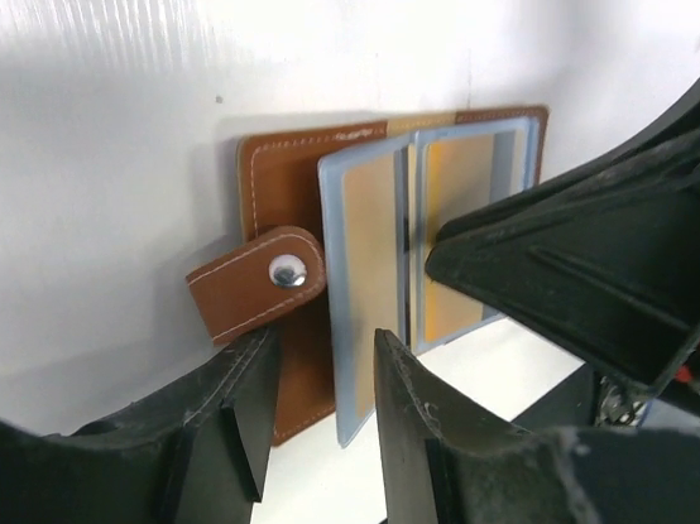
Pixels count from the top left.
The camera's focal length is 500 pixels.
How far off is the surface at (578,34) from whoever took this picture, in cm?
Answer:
I'd estimate 23.8 centimeters.
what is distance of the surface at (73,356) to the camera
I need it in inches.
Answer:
I'd say 5.1 inches.
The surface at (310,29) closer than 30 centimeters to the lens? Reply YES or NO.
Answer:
YES.
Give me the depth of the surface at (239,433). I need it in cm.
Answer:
Looks like 8.8 centimeters.
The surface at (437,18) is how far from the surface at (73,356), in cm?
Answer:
16.3 centimeters or so.
